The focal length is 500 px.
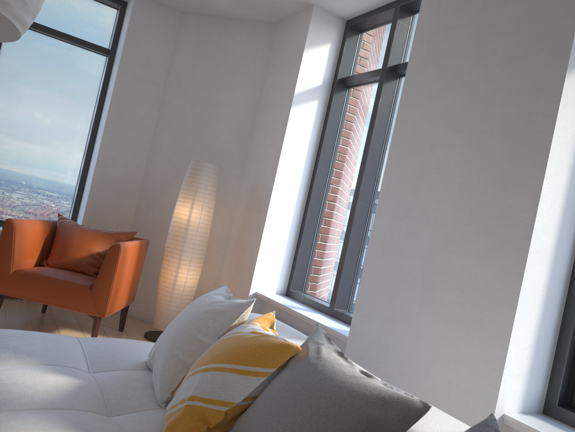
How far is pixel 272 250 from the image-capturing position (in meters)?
4.09

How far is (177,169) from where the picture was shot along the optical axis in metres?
4.77

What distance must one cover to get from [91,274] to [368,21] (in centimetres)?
297

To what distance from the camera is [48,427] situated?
145 cm

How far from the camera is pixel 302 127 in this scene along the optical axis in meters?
4.14

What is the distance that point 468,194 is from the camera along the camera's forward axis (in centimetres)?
238

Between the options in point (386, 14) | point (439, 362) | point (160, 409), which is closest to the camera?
point (160, 409)

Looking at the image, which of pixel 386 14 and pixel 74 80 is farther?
pixel 74 80

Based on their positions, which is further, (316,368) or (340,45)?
(340,45)

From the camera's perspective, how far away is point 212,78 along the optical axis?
4.75 m

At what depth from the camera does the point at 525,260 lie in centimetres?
207

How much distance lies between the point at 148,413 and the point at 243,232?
8.75 ft

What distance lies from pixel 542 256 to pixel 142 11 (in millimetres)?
4140

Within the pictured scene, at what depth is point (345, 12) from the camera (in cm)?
412

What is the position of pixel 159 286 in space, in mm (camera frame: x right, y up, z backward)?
(-1074, -588, -4188)

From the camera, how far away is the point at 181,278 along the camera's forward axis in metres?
4.13

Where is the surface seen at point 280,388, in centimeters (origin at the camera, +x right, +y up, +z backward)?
(-2, -49, -140)

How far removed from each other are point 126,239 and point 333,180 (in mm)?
1775

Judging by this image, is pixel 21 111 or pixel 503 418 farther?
pixel 21 111

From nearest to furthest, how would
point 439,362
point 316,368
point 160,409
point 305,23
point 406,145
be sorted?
point 316,368 → point 160,409 → point 439,362 → point 406,145 → point 305,23

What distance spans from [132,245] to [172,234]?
0.44 metres

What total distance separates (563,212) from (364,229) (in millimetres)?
1656

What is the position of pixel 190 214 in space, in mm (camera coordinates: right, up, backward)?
(-805, 12, -4137)
